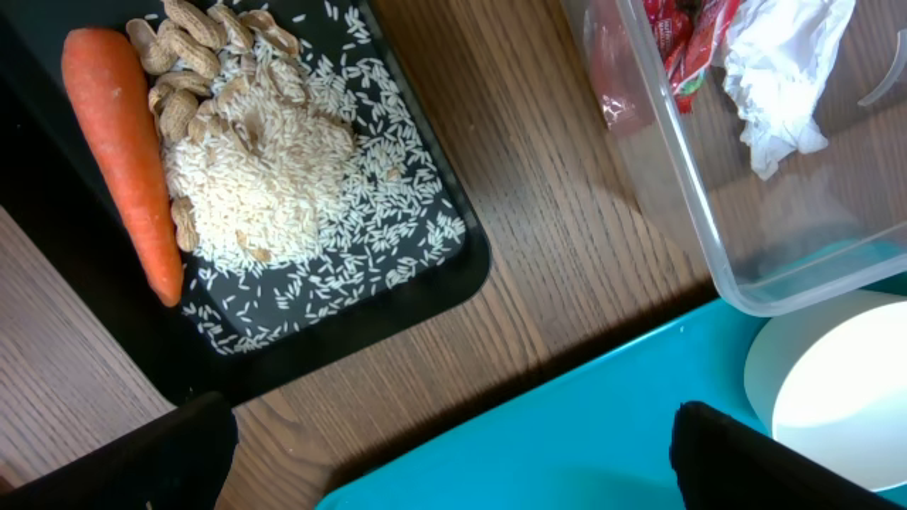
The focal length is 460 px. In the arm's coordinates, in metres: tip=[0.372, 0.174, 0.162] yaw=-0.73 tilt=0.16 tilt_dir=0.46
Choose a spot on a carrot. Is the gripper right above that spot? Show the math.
Carrot: at (126, 156)
Where the gripper would land: (436, 226)
Offset right in the image ~ -0.144 m
Offset up in the image ~ 0.041 m
Image right, in the arm's axes = (cos(yaw), sin(yaw)) = (cos(-0.73), sin(-0.73)) = (0.745, -0.667)
Image up, in the arm's axes = (-sin(yaw), cos(yaw)) = (0.667, 0.745)
Move = offset right * image right + offset up * image up = -0.144 * (0.745, -0.667) + 0.041 * (0.667, 0.745) = (-0.080, 0.127) m
Goal = tip + move = (0.372, 0.174) + (-0.080, 0.127) = (0.292, 0.301) m
Length of the move = sqrt((-0.080)**2 + 0.127**2) = 0.150 m
Lined up (within 0.02 m)? 0.150 >= 0.02, so no
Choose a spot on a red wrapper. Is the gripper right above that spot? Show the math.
Red wrapper: at (678, 41)
Where the gripper would land: (436, 226)
Offset right in the image ~ 0.108 m
Offset up in the image ~ 0.092 m
Image right, in the arm's axes = (cos(yaw), sin(yaw)) = (cos(-0.73), sin(-0.73)) = (0.745, -0.667)
Image up, in the arm's axes = (-sin(yaw), cos(yaw)) = (0.667, 0.745)
Move = offset right * image right + offset up * image up = 0.108 * (0.745, -0.667) + 0.092 * (0.667, 0.745) = (0.142, -0.003) m
Goal = tip + move = (0.372, 0.174) + (0.142, -0.003) = (0.514, 0.171) m
Length of the move = sqrt(0.142**2 + (-0.003)**2) = 0.142 m
Lined up (within 0.02 m)? 0.142 >= 0.02, so no
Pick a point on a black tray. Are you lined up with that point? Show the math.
Black tray: at (424, 269)
Where the gripper would land: (436, 226)
Offset right in the image ~ -0.006 m
Offset up in the image ~ -0.024 m
Image right, in the arm's axes = (cos(yaw), sin(yaw)) = (cos(-0.73), sin(-0.73)) = (0.745, -0.667)
Image up, in the arm's axes = (-sin(yaw), cos(yaw)) = (0.667, 0.745)
Move = offset right * image right + offset up * image up = -0.006 * (0.745, -0.667) + (-0.024) * (0.667, 0.745) = (-0.020, -0.014) m
Goal = tip + move = (0.372, 0.174) + (-0.020, -0.014) = (0.352, 0.160) m
Length of the move = sqrt((-0.020)**2 + (-0.014)**2) = 0.024 m
Lined up (within 0.02 m)? 0.024 >= 0.02, so no
